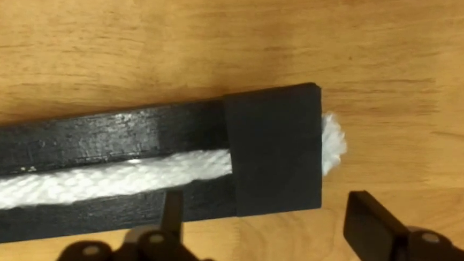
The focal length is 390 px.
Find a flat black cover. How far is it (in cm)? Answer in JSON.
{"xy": [275, 152], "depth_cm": 21.2}
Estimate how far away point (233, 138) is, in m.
0.209
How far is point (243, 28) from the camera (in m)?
0.242
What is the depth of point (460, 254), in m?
0.120
